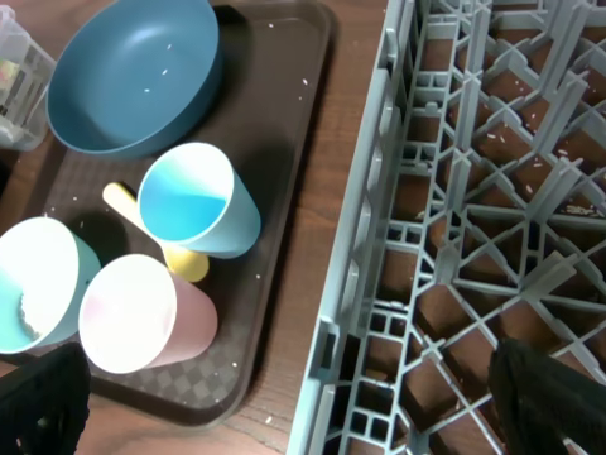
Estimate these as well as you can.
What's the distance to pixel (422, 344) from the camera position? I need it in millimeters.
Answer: 276 mm
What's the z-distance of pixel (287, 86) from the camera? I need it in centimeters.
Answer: 39.1 cm
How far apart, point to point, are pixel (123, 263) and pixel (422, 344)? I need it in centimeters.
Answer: 20.8 cm
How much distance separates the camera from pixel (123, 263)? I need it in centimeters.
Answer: 27.1 cm
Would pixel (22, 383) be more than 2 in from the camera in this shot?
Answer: Yes
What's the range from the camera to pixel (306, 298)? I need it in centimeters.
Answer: 32.2 cm
